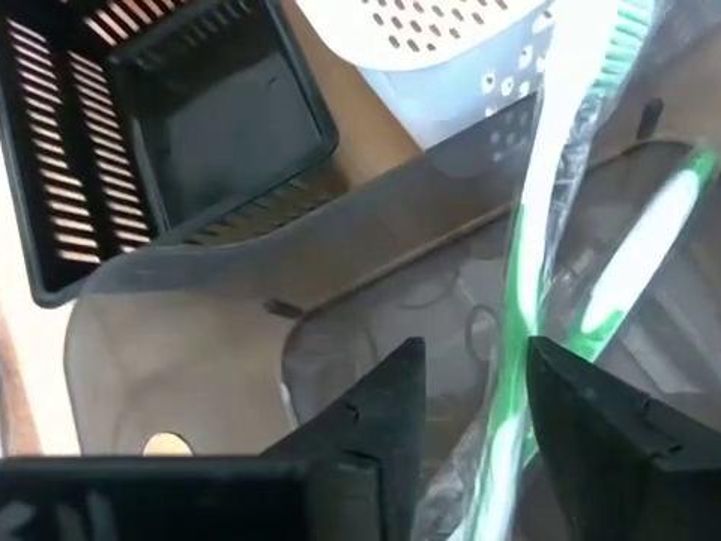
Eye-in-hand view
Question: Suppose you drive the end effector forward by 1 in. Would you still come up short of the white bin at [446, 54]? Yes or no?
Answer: No

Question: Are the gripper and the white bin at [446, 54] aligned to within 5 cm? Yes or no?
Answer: No

